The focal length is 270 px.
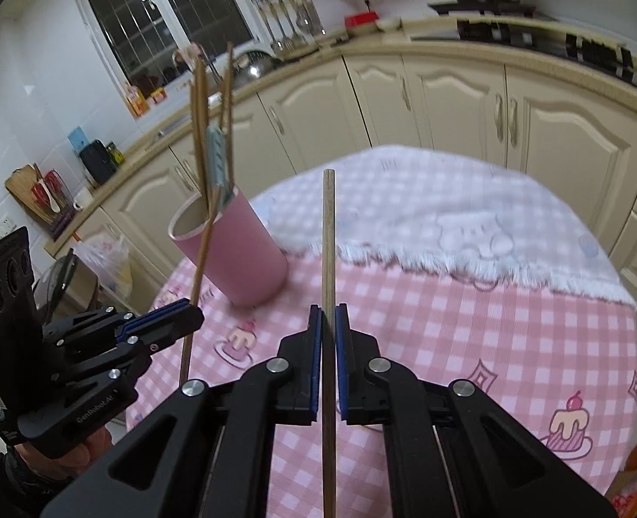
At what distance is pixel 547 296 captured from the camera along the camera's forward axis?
0.165 meters

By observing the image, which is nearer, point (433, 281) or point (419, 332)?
point (419, 332)

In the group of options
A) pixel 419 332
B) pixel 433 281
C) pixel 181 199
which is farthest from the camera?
pixel 181 199

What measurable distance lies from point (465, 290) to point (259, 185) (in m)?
1.152

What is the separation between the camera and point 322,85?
104.1cm

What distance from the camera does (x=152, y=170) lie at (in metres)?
0.951

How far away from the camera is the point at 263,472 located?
44 mm

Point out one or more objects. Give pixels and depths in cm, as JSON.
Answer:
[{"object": "stick", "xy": [329, 246], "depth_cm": 14.0}]

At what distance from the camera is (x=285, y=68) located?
3.092ft

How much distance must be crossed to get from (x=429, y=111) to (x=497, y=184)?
70.0 cm

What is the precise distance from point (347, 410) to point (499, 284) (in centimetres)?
19.2

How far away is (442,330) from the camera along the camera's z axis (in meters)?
0.192

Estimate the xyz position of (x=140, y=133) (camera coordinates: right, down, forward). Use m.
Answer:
(-1.092, -0.737, 1.253)

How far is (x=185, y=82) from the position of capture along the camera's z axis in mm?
1232

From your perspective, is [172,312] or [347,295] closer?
[172,312]

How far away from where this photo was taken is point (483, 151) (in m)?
0.673

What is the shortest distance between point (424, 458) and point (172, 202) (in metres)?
1.265

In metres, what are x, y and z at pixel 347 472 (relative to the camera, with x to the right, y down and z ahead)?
(0.019, 0.152, 0.148)
